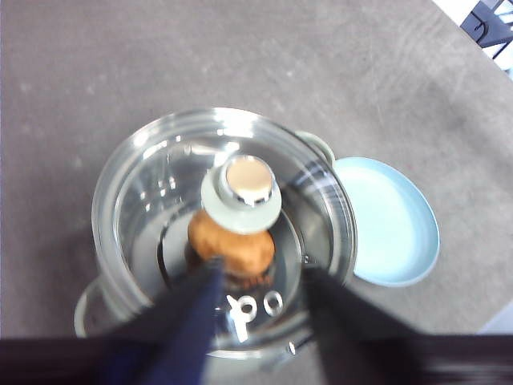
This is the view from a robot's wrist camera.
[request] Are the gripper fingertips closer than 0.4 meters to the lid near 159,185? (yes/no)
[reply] Yes
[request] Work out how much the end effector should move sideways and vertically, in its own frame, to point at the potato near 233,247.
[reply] Left: 0.027 meters and down: 0.094 meters
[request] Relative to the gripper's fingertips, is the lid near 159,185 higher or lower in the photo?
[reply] Higher
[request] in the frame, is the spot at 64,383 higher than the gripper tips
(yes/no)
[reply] No
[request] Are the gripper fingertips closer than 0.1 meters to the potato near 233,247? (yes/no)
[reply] No
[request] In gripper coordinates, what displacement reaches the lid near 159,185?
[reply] Left: 0.104 meters, down: 0.051 meters and forward: 0.234 meters
